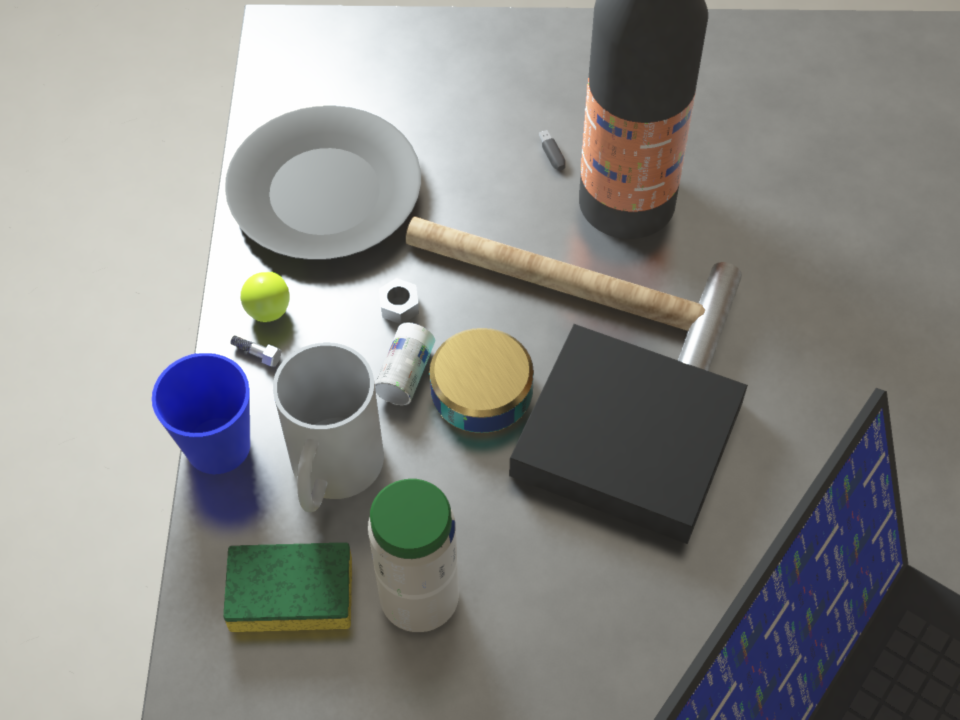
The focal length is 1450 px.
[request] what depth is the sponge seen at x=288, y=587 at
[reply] About 42.8 inches.
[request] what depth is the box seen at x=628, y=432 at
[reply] About 45.3 inches.
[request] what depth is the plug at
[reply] About 52.4 inches.
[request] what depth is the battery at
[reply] About 46.7 inches.
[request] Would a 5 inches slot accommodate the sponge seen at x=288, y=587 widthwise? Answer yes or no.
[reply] Yes.
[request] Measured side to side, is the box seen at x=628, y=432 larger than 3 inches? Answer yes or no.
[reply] Yes.
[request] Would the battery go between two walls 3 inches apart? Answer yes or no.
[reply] Yes.
